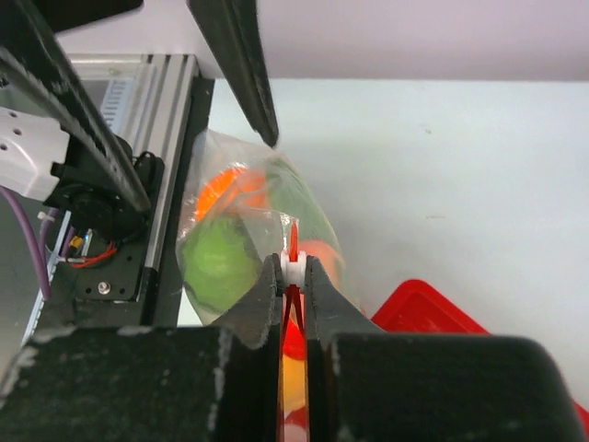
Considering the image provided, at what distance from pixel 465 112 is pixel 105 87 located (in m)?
0.562

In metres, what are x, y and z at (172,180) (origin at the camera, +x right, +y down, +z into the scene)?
(-0.175, -0.060, 0.498)

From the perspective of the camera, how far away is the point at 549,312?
0.408 meters

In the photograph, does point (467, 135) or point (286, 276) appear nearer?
point (286, 276)

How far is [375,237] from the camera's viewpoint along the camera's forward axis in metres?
0.453

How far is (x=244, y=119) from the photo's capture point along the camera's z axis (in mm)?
538

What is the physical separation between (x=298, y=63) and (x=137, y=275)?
421mm

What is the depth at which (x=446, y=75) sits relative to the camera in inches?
24.13

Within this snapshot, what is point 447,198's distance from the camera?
0.476 meters

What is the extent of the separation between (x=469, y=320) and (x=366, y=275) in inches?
5.08

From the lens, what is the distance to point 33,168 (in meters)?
0.306

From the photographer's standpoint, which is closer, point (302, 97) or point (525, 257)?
point (525, 257)

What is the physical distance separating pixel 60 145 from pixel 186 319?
219 millimetres

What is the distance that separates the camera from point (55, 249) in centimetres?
44.8

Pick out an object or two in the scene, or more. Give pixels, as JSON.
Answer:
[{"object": "zipper", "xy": [294, 236]}]

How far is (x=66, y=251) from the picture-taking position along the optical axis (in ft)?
1.444

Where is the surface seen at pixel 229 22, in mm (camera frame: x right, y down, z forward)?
(-23, -68, 121)
